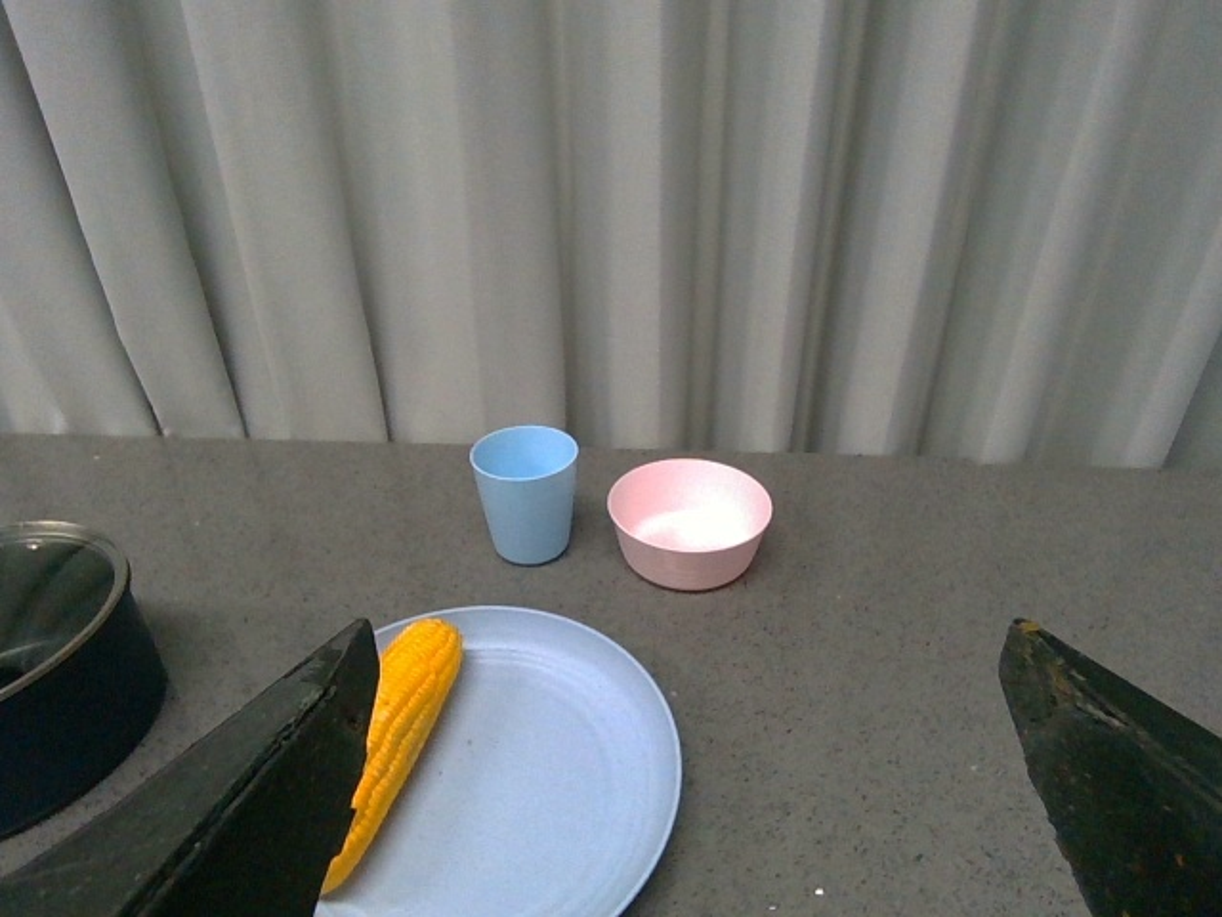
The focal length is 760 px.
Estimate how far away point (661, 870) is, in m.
0.364
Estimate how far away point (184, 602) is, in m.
0.541
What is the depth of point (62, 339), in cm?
69.4
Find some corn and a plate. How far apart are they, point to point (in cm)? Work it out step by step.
Corn: pixel (422, 660), depth ≈ 42.7 cm
Plate: pixel (537, 807), depth ≈ 38.9 cm
Offset across the image ≈ 9.5 cm
Depth offset = 42.7 - 38.9 = 3.8 cm
Straight-line distance = √(offset across the image² + depth offset²) = √(9.5² + 3.8²) = 10.2 cm
